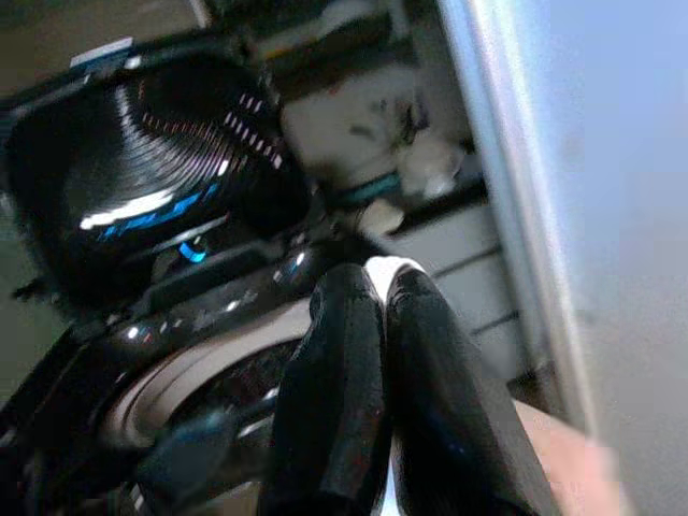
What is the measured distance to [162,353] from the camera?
750 millimetres

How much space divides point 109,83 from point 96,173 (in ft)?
0.483

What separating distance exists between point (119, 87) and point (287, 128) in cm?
27.2

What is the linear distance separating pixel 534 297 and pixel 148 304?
0.652 metres

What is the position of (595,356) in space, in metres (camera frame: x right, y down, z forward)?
(0.227, 0.095, 0.388)

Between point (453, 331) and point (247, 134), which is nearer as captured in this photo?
point (453, 331)

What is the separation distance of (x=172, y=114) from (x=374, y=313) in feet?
2.398

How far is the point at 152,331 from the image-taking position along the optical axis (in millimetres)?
764

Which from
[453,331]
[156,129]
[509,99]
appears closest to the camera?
[453,331]

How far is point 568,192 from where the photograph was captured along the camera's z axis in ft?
1.124

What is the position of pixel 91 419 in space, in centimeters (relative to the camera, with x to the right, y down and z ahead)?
(-37.3, 25.1, 64.4)

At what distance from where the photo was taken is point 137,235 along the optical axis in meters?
0.739

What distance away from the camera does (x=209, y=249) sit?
0.764m

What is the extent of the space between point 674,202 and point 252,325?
24.17 inches

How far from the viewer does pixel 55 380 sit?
66.6 centimetres

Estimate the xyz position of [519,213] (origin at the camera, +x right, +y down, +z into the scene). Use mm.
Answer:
(143, -31, 349)

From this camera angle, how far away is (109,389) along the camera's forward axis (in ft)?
2.327

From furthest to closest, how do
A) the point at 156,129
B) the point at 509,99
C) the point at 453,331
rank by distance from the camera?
the point at 156,129 > the point at 509,99 > the point at 453,331

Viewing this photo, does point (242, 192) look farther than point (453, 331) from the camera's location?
Yes

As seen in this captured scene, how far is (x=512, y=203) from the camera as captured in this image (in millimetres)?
352

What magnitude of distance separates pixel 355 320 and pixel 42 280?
33.03 inches

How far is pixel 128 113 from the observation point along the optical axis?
693 mm
